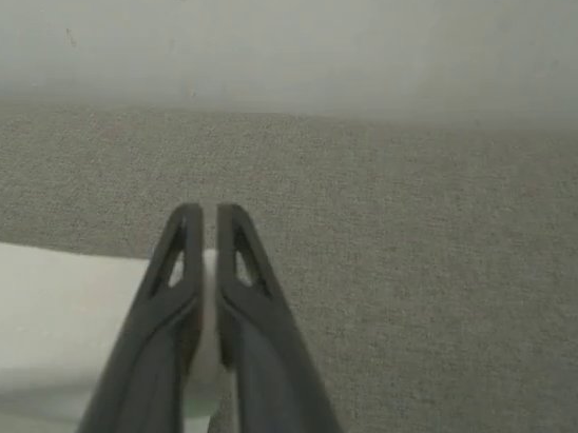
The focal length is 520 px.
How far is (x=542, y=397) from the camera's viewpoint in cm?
25.6

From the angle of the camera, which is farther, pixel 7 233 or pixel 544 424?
pixel 7 233

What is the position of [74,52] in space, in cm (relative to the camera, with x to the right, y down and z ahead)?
(-23.1, -17.6, 51.9)

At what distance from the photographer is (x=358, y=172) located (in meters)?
0.349

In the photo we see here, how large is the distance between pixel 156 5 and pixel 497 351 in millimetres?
394

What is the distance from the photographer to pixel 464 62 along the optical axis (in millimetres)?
472

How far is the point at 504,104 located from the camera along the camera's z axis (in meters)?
0.502

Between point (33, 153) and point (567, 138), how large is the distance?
380 millimetres

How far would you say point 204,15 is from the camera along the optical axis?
0.464m

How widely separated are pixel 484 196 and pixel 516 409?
134 millimetres

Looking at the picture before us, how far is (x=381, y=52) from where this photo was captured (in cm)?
47.5

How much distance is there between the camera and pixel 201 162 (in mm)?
346

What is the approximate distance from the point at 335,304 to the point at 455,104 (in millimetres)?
307

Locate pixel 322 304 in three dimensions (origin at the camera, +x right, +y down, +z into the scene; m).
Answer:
(0.015, 0.045, 0.278)

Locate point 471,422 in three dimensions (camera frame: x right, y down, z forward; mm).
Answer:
(76, 87, 246)

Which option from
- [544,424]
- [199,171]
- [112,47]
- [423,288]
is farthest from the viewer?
[112,47]

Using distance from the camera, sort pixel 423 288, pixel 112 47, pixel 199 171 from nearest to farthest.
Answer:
1. pixel 423 288
2. pixel 199 171
3. pixel 112 47

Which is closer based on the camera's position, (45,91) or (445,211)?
(445,211)

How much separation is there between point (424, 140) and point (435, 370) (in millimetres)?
173

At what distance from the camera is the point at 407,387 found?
0.253 m

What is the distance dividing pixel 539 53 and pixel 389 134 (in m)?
0.177

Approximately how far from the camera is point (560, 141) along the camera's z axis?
38.9 centimetres
